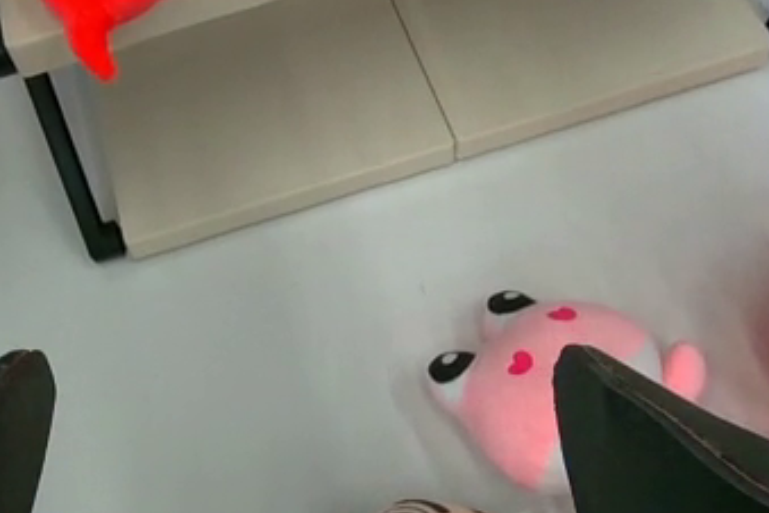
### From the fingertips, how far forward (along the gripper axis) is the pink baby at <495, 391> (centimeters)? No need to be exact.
17 cm

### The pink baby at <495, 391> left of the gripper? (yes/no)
no

